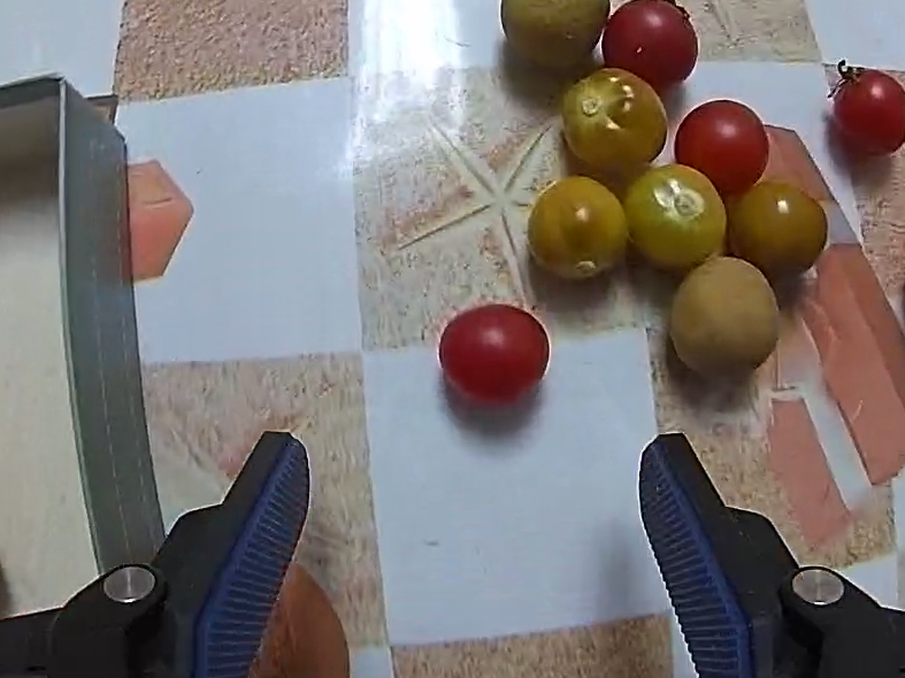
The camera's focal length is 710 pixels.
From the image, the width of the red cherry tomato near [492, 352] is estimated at 2.2 centimeters.
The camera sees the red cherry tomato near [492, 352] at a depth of 14.0 centimeters.
